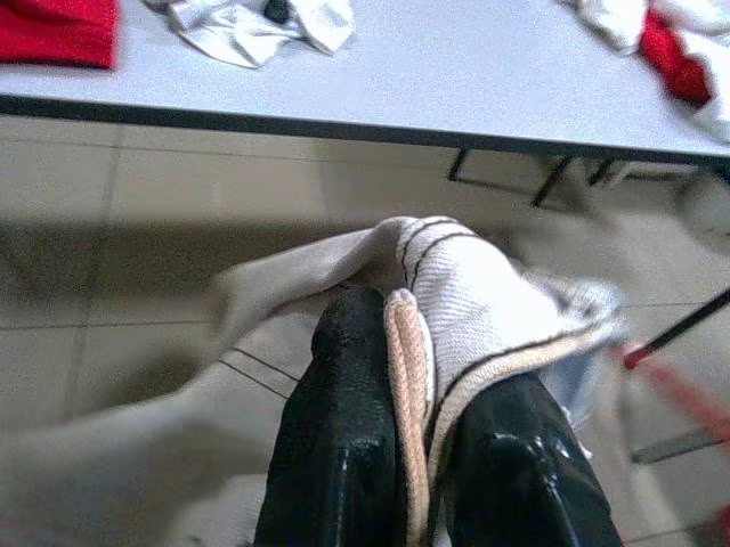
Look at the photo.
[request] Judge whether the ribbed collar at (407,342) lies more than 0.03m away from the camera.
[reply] Yes.
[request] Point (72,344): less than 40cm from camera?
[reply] No.
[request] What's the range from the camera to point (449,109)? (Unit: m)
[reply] ~0.375m.
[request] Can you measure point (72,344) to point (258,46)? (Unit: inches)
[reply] ~30.4in.
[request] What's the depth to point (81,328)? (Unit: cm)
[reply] ~89.0cm.
